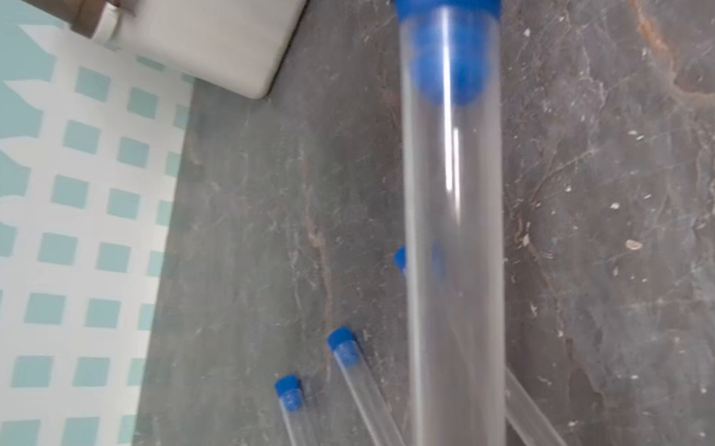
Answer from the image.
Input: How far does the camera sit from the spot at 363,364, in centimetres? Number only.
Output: 30.0
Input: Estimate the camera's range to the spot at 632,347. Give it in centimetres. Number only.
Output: 17.2
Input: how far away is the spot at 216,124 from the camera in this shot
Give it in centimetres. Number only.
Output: 57.7
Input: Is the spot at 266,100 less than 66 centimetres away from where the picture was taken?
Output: yes
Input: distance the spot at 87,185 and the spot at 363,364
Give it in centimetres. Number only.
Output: 45.6
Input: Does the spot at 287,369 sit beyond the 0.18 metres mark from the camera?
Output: yes
